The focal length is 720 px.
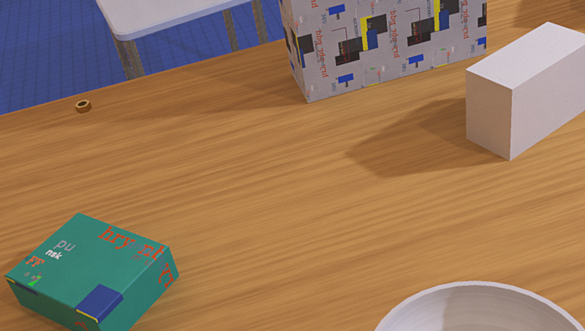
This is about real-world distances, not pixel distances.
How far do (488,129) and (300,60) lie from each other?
170mm

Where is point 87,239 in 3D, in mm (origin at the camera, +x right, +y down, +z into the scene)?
(-139, 50, 486)

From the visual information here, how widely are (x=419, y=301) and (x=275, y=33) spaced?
2504mm

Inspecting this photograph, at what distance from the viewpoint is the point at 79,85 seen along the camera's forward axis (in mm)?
2726

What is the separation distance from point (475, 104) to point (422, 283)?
0.154m

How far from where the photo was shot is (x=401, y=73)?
640 mm

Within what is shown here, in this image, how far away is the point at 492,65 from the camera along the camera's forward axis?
518 millimetres

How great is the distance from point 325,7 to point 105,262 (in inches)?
10.64

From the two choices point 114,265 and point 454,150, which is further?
point 454,150

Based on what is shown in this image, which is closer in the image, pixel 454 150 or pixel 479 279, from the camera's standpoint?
pixel 479 279

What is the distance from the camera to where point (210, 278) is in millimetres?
480

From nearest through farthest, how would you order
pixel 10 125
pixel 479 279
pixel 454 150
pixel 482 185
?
pixel 479 279 → pixel 482 185 → pixel 454 150 → pixel 10 125

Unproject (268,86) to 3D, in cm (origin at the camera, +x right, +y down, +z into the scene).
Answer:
(-2.3, -7.4, 66.7)

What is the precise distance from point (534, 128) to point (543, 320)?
194mm

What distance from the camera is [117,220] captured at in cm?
54.5

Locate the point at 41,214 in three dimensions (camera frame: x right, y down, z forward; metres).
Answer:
(-0.198, 0.039, 0.565)

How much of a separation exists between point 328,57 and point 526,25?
209 millimetres

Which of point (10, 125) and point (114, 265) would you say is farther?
point (10, 125)

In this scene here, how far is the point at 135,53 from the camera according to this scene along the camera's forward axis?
1.988 metres

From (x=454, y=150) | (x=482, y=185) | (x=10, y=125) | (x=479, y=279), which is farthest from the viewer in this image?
(x=10, y=125)

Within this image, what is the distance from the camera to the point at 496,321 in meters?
0.390

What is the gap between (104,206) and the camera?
1.841 ft

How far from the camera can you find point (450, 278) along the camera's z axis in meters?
0.446
